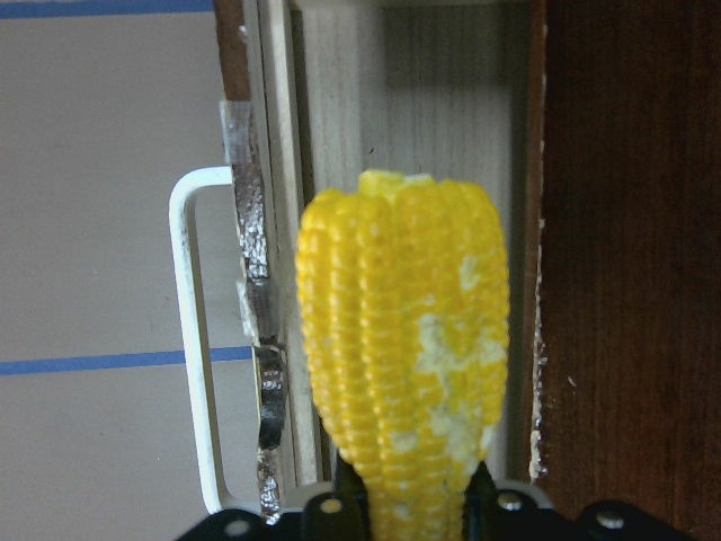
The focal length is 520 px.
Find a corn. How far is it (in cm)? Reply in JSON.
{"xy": [401, 267], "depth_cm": 10.9}
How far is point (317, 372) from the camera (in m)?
0.12
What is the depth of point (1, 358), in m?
0.37
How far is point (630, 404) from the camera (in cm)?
18.3
